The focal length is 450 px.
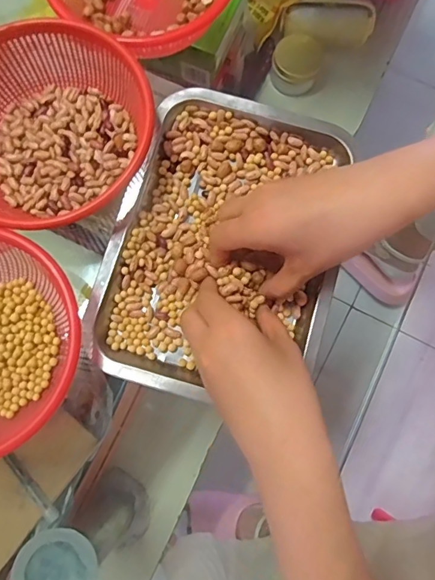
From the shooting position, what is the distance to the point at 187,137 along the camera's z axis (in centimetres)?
39.5

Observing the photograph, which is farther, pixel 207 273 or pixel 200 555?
pixel 200 555

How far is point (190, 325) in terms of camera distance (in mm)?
316

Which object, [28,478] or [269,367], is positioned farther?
[28,478]

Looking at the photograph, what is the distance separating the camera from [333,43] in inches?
25.33

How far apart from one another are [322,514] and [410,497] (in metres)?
0.603

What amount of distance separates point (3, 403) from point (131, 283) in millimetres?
137

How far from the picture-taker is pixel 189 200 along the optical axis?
1.286ft

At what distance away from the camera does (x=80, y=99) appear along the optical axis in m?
0.407

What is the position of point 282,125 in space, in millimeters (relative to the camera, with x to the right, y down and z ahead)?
(57, -143, 396)

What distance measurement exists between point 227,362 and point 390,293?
0.601m

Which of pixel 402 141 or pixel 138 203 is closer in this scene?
pixel 138 203

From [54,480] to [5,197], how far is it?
0.248 meters

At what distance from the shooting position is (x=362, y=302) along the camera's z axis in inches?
33.08

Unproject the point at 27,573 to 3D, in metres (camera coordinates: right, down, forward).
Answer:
(-0.144, 0.214, 0.343)

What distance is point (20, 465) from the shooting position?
0.389 metres

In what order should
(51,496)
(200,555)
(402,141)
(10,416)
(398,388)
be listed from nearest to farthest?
1. (10,416)
2. (51,496)
3. (200,555)
4. (398,388)
5. (402,141)

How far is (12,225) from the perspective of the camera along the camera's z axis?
340 mm

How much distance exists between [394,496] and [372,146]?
72.7 cm

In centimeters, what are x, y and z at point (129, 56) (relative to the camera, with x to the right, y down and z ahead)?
(-7.1, -18.7, 36.3)

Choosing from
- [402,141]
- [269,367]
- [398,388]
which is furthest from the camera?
[402,141]

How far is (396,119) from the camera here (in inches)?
39.15

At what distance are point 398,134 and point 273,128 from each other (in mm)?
738
